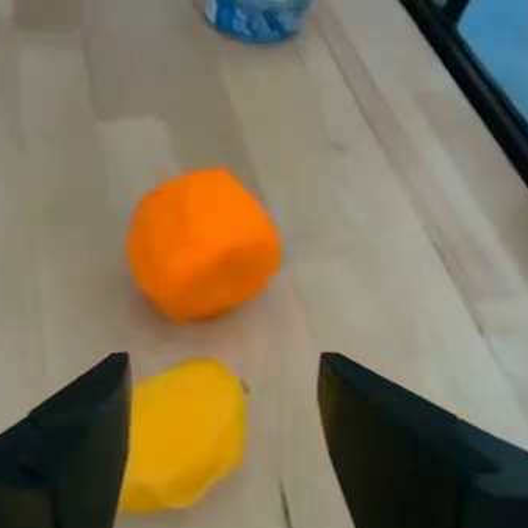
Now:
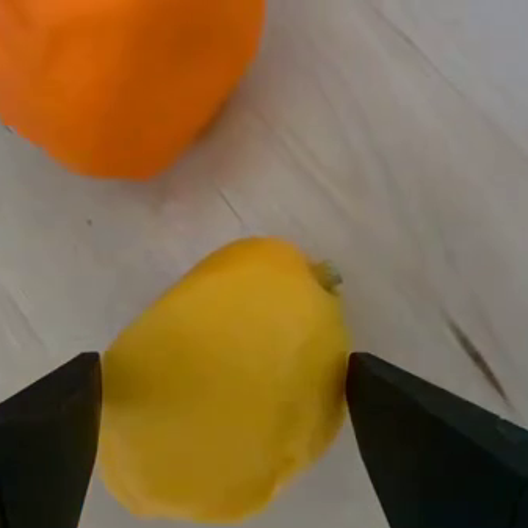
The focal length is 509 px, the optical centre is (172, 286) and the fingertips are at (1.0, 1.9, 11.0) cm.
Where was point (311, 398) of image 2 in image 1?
[236, 434]
